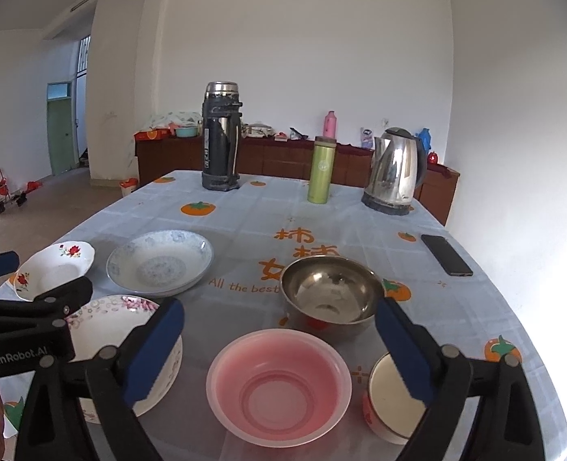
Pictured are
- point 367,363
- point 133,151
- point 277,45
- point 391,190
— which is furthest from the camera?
point 133,151

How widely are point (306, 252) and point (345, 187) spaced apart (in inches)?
19.74

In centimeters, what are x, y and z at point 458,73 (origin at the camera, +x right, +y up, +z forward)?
(192.9, 171.9, 180.8)

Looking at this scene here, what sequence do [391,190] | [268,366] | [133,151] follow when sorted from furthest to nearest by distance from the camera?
[133,151]
[391,190]
[268,366]

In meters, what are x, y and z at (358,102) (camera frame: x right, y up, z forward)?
(0.796, 1.359, 2.314)

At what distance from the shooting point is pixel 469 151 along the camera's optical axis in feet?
5.99

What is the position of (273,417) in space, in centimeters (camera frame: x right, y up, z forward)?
(-0.9, -17.1, 18.0)

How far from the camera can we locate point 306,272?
1.042 feet

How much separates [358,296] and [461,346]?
17.6 cm

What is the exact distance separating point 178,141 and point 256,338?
2.63 metres

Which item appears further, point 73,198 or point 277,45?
point 73,198

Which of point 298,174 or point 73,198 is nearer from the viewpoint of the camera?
point 298,174

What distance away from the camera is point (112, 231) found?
17.86 inches

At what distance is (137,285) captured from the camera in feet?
1.02

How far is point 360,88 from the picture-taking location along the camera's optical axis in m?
2.25

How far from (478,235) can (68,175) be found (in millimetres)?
6909

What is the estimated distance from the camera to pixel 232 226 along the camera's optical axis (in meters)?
0.52

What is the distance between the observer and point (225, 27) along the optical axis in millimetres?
2109

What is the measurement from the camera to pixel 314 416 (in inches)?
6.92

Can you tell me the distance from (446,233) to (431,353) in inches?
25.92

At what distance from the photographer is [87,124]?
2.80 meters

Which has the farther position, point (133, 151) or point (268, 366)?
point (133, 151)

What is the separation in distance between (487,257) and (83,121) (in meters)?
7.43
